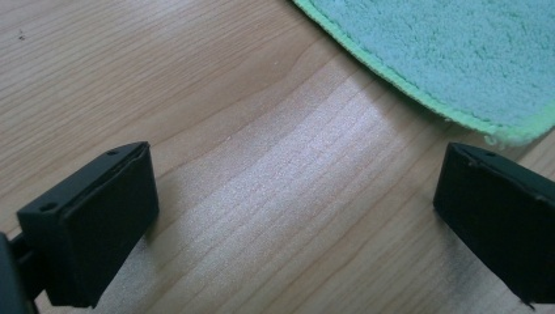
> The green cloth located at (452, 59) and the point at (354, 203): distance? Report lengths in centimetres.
7.7 centimetres
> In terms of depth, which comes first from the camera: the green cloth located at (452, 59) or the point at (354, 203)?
The point at (354, 203)
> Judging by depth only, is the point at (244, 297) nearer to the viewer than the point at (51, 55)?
Yes
